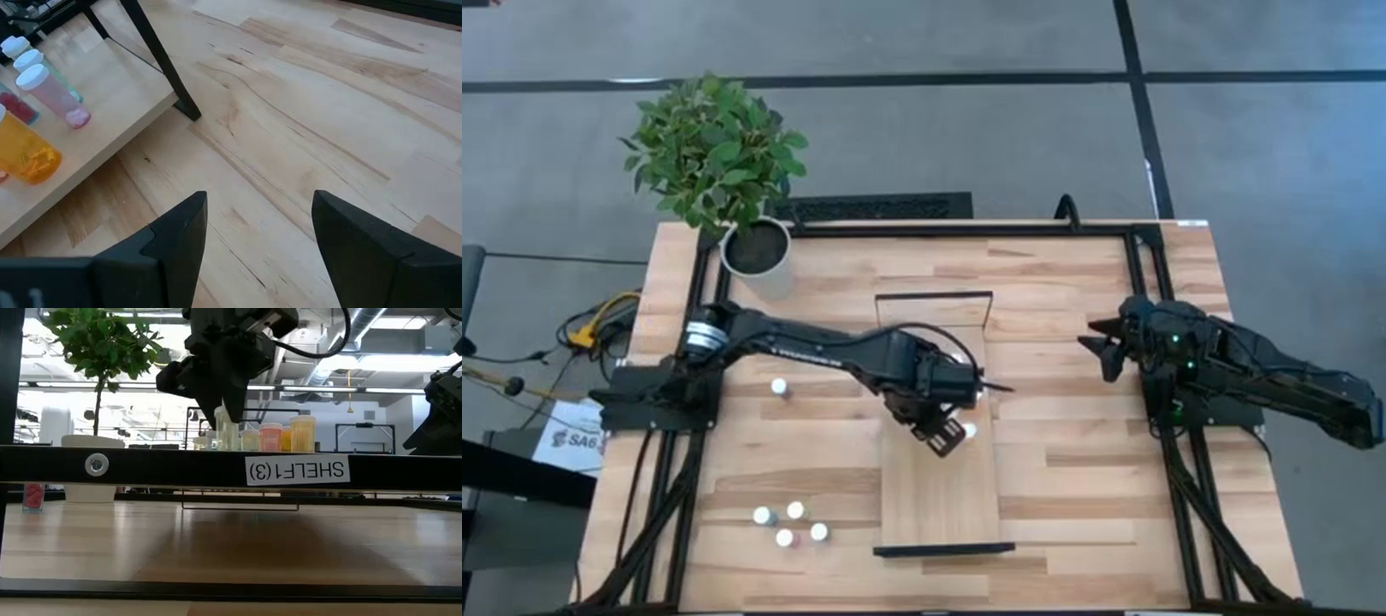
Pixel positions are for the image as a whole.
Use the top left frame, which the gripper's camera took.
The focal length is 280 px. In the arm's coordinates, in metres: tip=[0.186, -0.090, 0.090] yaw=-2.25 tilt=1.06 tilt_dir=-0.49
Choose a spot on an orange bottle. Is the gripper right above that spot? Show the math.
Orange bottle: pixel (9, 140)
Where the gripper would land: (298, 273)
Error right in the image ~ -0.195 m
Error up in the image ~ 0.089 m
Image right, in the arm's axes = (cos(yaw), sin(yaw)) = (cos(-2.25), sin(-2.25)) = (-0.628, -0.778)
Image up, in the arm's axes = (-sin(yaw), cos(yaw)) = (0.778, -0.628)
Move = error right * image right + error up * image up = -0.195 * (-0.628, -0.778) + 0.089 * (0.778, -0.628) = (0.192, 0.096) m
Goal = tip + move = (0.186, -0.090) + (0.192, 0.096) = (0.378, 0.006) m
Distance to move = sqrt(0.192**2 + 0.096**2) = 0.215 m
Lined up (within 0.02 m)? 0.215 >= 0.02, so no
